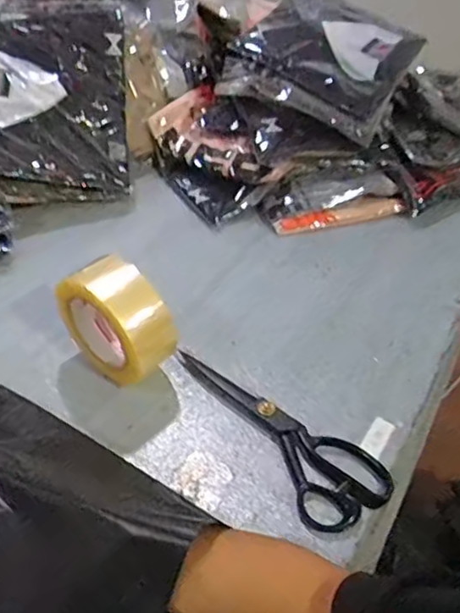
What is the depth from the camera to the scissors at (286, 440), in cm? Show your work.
Edges: (182, 351), (322, 533)
Real span parallel to the image plane ≈ 21.9 cm
Apparent span = sqrt((322 - 182)^2 + (533 - 351)^2) = 230 px
Focal length ≈ 610 px
Depth = focal length * real span / apparent span = 610 * 21.9 / 230 = 58.1 cm
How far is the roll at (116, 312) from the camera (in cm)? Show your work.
Edges: (81, 269), (154, 371)
Real span parallel to the image plane ≈ 12.2 cm
Apparent span = sqrt((154 - 81)^2 + (371 - 269)^2) = 125 px
Depth = focal length * real span / apparent span = 610 * 12.2 / 125 = 59.5 cm
